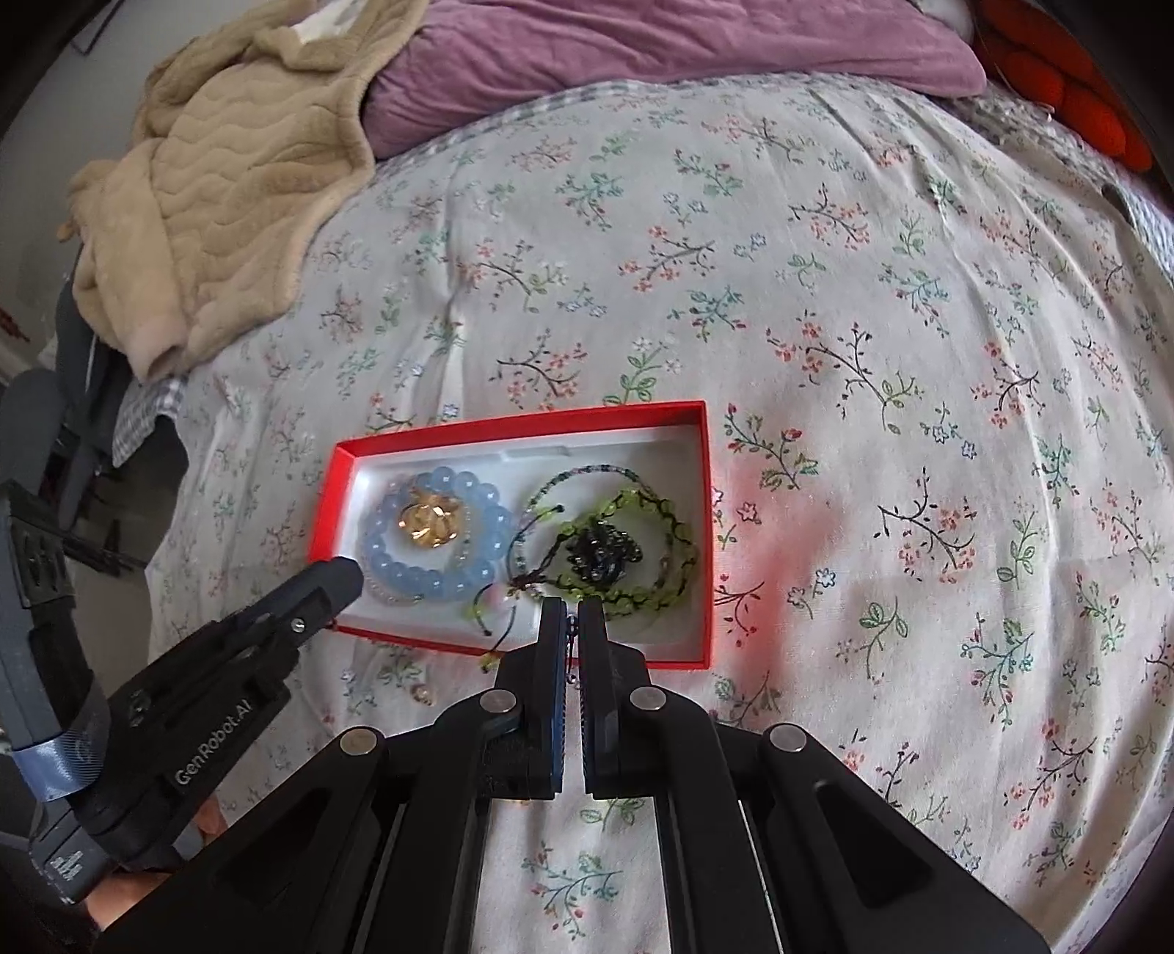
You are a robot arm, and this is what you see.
Quick check: is the dark charm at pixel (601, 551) more than 4 cm wide?
A. No
B. Yes
Answer: A. No
the move from the red box at pixel (674, 425) to the dark charm at pixel (601, 551) in camera left/right, up/down, forward/back?
A. right: 2.8 cm, up: 4.7 cm, back: 0.5 cm
B. left: 2.8 cm, down: 4.7 cm, back: 0.5 cm
C. left: 2.8 cm, up: 4.7 cm, back: 0.5 cm
D. right: 2.8 cm, down: 4.7 cm, back: 0.5 cm
Answer: B. left: 2.8 cm, down: 4.7 cm, back: 0.5 cm
